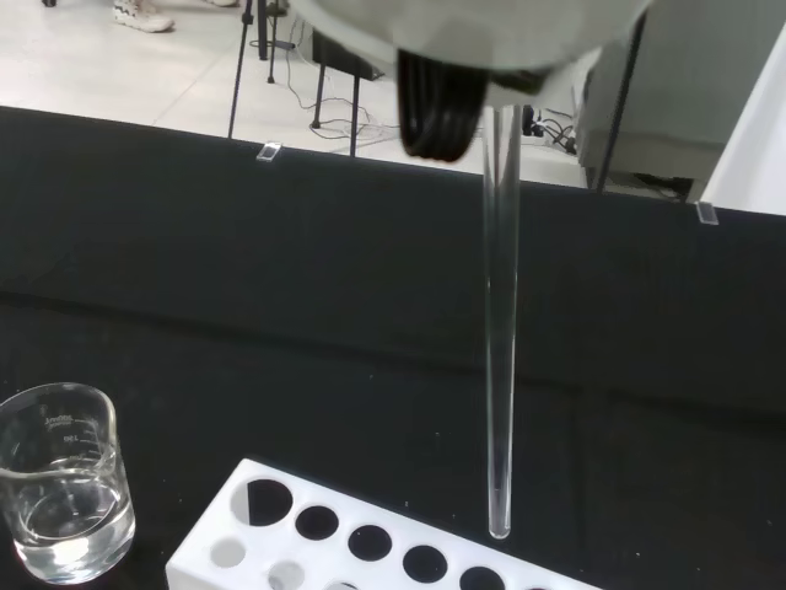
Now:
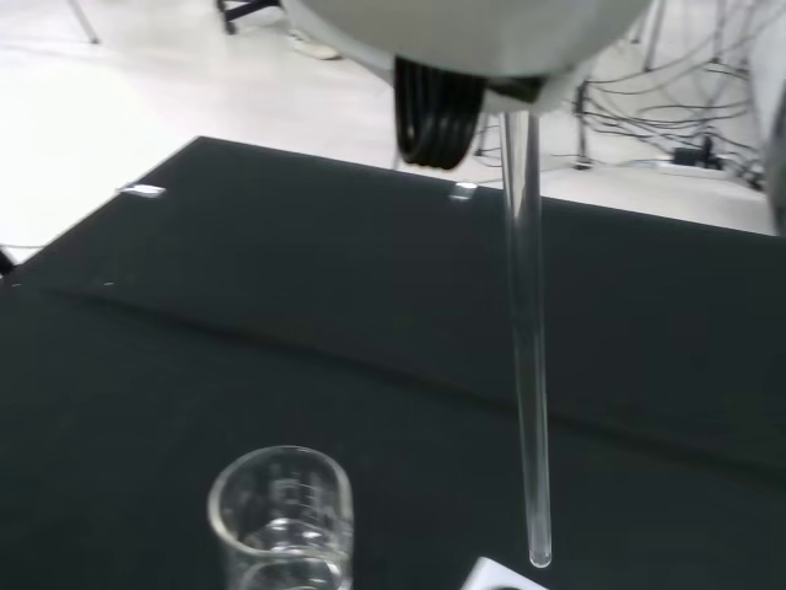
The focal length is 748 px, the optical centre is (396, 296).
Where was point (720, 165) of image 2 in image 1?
[540, 132]
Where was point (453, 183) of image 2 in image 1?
[263, 145]
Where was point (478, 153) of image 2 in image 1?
[317, 125]
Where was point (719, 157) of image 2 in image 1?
[538, 125]
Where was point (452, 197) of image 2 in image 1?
[260, 158]
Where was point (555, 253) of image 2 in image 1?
[351, 206]
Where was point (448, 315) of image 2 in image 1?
[246, 267]
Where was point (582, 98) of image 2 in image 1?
hidden
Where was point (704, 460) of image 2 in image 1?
[467, 374]
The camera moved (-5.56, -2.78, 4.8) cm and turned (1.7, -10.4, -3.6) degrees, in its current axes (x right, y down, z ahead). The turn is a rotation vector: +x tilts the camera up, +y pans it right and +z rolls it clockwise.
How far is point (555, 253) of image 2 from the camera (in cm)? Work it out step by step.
In image 1: (351, 206)
Lens distortion: small
Without the rotation = (351, 206) rotated by (-1.7, 10.4, 3.6) degrees = (492, 230)
Shift in x = 492 - 555 = -63 px
Pixels from centre = 492 - 396 = 96 px
Depth = (focal length · move right - pixels from centre · move ahead) / shift = (748 · (-5.56) - 96 · 4.8) / (-63) = (-4158.88 - 460.8) / (-63) = -4619.68 / (-63) = 73.3 cm
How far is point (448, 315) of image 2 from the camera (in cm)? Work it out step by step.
In image 1: (246, 267)
Lens distortion: small
Without the rotation = (246, 267) rotated by (-1.7, 10.4, 3.6) degrees = (385, 285)
Shift in x = 385 - 448 = -63 px
Pixels from centre = 385 - 396 = -11 px
Depth = (focal length · move right - pixels from centre · move ahead) / shift = (748 · (-5.56) - (-11) · 4.8) / (-63) = (-4158.88 - (-52.8)) / (-63) = -4106.08 / (-63) = 65.2 cm
